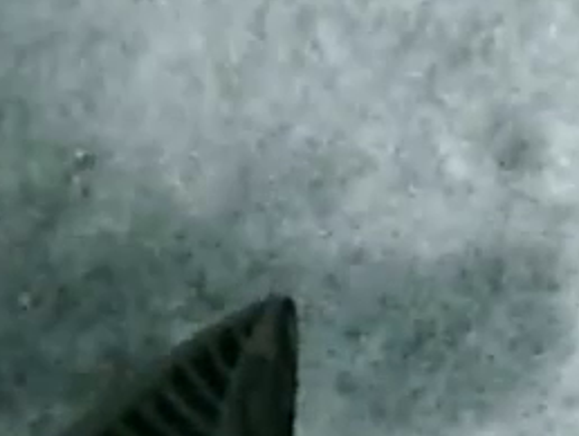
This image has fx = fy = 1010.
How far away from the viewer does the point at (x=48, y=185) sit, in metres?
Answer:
Approximately 0.14 m.
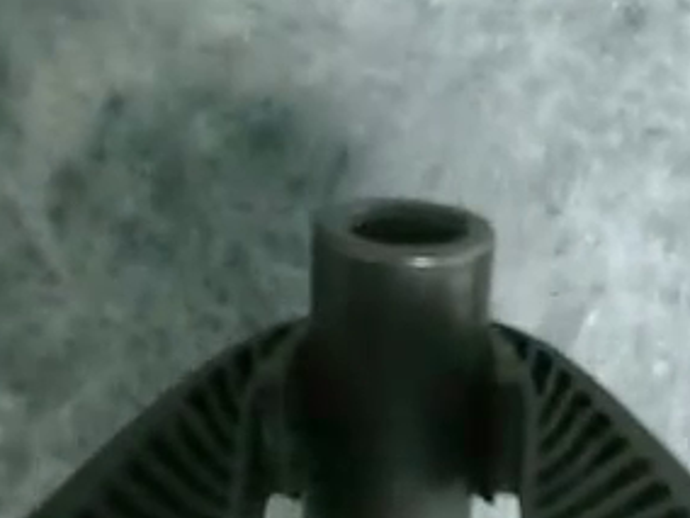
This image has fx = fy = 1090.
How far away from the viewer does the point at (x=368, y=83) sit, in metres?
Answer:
Approximately 0.15 m.
